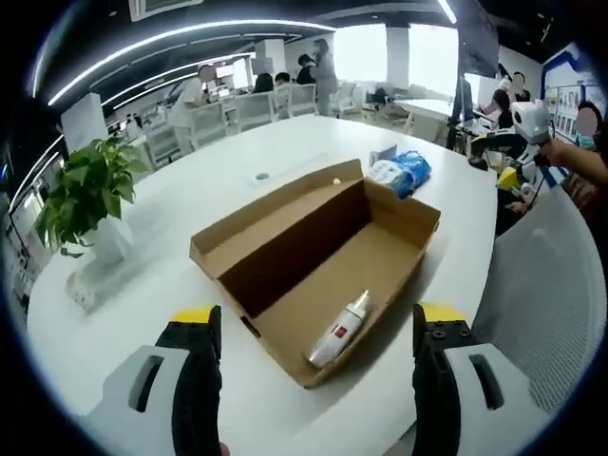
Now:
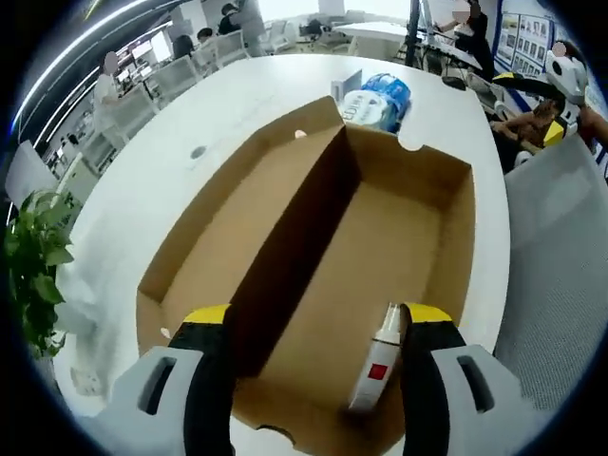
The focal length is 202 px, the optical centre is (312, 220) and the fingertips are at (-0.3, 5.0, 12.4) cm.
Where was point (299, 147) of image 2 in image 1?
[332, 188]
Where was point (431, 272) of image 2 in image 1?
[399, 284]
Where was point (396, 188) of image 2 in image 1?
[391, 229]
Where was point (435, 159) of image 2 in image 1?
[416, 207]
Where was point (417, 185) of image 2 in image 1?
[405, 228]
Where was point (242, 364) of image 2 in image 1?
[244, 307]
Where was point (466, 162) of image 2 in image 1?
[437, 209]
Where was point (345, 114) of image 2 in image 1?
[370, 174]
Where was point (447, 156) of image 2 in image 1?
[424, 205]
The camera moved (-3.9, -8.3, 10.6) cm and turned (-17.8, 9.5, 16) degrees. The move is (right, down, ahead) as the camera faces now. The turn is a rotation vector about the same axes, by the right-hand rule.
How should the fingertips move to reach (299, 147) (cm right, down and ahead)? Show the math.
Match in image 1: (332, 188)
Lens distortion: too large to triangulate
Depth by eye ~ 22.9 cm
Right of the camera ~ -1.5 cm
Down from the camera ~ -8.7 cm
Offset = (right, down, depth) - fingertips = (-1.5, -8.7, 22.9) - (-0.3, 5.0, 12.4) = (-1.2, -13.7, 10.5) cm
Between the fingers? no
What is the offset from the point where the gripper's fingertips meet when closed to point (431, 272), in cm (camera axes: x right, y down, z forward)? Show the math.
Match in image 1: (399, 284)
Lens distortion: significant, but it mostly cancels in the depth
Corrected for the turn = (399, 284) rotated by (17.8, -9.5, -16) degrees = (364, 199)
Shift in y = 199 - 272 = -73 px
Pixels from centre = 199 - 220 = -21 px
Depth = (focal length * move down - pixels from centre * move ahead) / shift = (202 * (-8.3) - (-21) * 10.6) / (-73) = (-1676.6 - (-222.6)) / (-73) = -1454 / (-73) = 19.9 cm
Right of the camera ~ 13.8 cm
Down from the camera ~ 6.0 cm
Offset = (right, down, depth) - fingertips = (13.8, 6.0, 19.9) - (-0.3, 5.0, 12.4) = (14.1, 1.0, 7.5) cm
Between the fingers? no
